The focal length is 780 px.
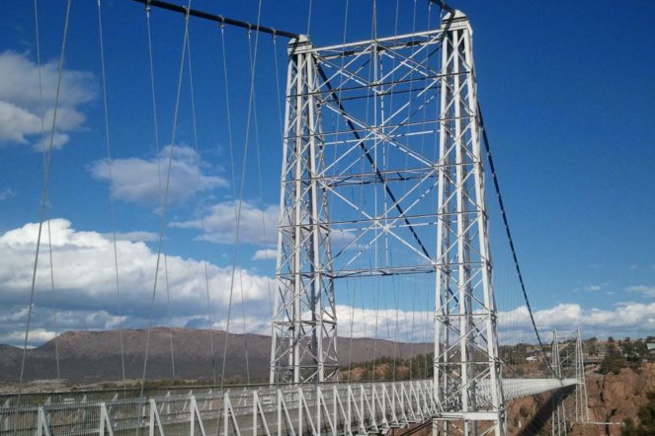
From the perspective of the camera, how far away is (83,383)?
26.8 meters

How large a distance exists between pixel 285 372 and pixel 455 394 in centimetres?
428

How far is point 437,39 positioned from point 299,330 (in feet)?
26.9

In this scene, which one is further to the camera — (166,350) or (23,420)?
(166,350)

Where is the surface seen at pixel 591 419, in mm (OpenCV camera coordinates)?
(22488, 17221, 66373)

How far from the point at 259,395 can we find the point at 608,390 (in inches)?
2628

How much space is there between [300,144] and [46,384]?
972 cm

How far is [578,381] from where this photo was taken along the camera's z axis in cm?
6428

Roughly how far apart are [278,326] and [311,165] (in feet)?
13.7

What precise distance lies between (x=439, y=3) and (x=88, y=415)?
15238mm

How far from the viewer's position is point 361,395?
14.8 m

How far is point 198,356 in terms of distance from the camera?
39.6 meters

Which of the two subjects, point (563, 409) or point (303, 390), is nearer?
point (303, 390)

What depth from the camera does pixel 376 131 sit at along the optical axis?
20.0 metres

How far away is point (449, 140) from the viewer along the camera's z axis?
1984 cm

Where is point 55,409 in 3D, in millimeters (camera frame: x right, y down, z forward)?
(-2738, 1936, 7807)

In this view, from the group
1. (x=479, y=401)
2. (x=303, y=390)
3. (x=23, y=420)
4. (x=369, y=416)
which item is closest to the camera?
(x=23, y=420)

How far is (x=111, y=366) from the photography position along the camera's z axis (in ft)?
118

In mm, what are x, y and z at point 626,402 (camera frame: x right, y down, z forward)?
(25640, 15864, 66701)

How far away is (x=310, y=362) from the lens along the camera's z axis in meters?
19.9

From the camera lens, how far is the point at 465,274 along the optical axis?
18.4 meters

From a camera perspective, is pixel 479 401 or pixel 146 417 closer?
pixel 146 417

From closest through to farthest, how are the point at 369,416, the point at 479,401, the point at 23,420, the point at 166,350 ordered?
1. the point at 23,420
2. the point at 369,416
3. the point at 479,401
4. the point at 166,350
